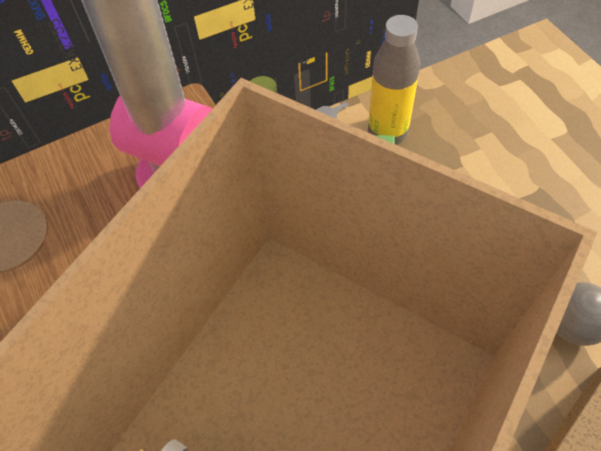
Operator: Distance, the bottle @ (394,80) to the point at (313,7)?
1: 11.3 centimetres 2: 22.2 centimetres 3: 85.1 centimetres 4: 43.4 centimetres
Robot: 4
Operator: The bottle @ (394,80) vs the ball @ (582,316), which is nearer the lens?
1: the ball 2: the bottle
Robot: 1
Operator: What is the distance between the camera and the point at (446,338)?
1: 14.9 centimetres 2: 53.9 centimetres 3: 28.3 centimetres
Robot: 2
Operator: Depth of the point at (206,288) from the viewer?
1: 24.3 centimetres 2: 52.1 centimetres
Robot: 2
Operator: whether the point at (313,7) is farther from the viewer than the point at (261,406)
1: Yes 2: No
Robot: 1
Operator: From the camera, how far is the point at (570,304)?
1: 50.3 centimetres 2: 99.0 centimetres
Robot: 1
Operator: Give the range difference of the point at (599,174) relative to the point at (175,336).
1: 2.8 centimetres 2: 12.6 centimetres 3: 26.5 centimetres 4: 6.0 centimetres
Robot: 2
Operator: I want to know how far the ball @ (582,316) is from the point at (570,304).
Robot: 1.3 centimetres.
